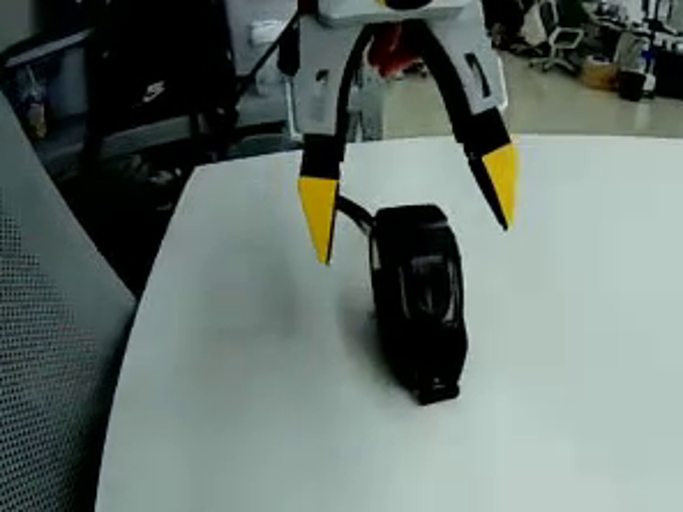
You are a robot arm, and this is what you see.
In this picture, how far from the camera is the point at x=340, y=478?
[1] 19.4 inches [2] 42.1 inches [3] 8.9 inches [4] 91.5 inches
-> 3
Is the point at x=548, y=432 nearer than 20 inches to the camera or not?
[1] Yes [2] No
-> 1
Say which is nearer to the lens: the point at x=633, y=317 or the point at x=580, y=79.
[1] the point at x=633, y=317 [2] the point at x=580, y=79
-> 1
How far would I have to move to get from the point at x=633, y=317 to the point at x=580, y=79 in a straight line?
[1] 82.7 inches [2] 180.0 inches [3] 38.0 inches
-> 2
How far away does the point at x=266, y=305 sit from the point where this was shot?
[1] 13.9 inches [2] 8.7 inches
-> 1
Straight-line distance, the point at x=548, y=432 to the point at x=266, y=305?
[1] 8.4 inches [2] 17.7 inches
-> 1
